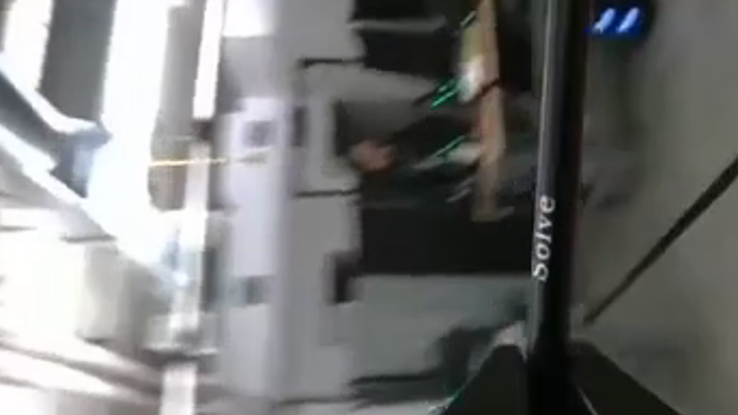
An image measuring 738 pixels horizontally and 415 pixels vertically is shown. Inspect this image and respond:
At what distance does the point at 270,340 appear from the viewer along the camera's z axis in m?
4.055

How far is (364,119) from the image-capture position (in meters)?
4.285

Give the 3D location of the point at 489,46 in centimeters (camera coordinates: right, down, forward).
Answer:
(64.6, -85.2, 368.8)

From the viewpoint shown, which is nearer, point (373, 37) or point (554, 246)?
point (554, 246)

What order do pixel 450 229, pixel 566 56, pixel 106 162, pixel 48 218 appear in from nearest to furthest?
pixel 566 56, pixel 48 218, pixel 106 162, pixel 450 229

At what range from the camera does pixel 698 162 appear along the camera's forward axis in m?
2.855

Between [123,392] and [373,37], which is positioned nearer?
[123,392]

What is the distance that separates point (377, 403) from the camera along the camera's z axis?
3945mm

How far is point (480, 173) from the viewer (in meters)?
3.808

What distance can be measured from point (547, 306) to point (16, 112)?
326.3 cm

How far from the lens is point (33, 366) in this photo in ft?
11.027

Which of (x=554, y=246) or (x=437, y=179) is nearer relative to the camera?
(x=554, y=246)

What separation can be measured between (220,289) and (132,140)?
926 millimetres

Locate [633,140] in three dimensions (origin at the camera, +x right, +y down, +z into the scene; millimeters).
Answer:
(1485, -379, 3758)

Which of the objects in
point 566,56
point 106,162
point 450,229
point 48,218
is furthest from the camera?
point 450,229

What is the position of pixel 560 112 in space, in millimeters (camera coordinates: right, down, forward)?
(26, -13, 91)

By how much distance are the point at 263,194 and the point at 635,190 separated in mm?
2148

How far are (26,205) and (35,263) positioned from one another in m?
0.263

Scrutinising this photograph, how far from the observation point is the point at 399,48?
4394mm

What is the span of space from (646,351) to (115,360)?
2831 mm

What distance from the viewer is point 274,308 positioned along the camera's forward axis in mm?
4095

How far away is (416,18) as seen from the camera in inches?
174.33

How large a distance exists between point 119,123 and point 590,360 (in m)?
4.002
